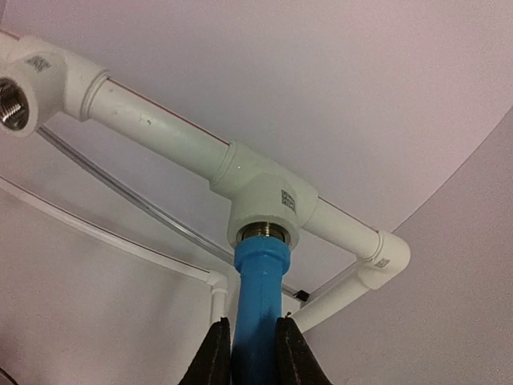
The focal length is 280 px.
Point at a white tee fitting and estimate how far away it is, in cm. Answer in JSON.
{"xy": [264, 192], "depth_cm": 13.9}
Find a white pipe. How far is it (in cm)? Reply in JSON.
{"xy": [138, 118], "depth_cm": 12.6}
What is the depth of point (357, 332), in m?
0.47
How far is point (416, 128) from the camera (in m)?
0.44
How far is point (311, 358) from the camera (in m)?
0.07
